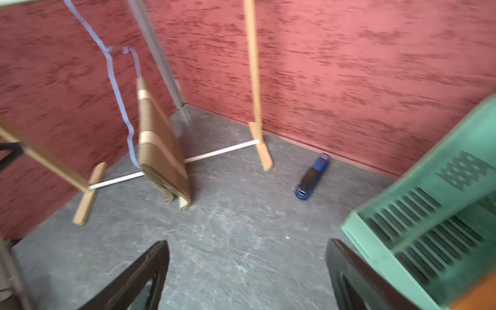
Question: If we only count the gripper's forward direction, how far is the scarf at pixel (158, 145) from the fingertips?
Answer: About 314 millimetres along the axis.

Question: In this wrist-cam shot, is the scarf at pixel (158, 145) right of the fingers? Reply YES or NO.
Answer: NO

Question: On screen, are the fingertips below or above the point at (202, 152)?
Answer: The fingertips appear below the point at (202, 152) in the photo.

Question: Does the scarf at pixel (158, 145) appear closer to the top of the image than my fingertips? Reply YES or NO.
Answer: YES.

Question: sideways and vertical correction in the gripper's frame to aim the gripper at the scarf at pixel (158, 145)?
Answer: It's 209 millimetres to the left and 81 millimetres down.

